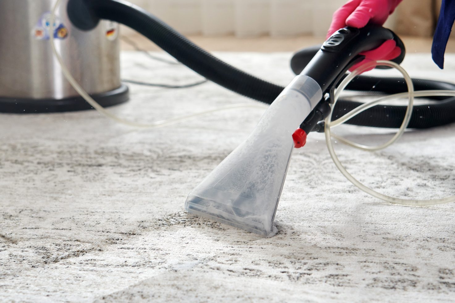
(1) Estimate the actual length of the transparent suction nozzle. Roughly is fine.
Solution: approx. 19 cm
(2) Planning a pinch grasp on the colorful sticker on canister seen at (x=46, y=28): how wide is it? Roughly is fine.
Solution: approx. 6 cm
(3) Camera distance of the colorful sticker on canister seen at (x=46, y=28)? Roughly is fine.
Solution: approx. 125 cm
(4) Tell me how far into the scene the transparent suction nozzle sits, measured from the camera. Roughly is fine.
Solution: approx. 74 cm
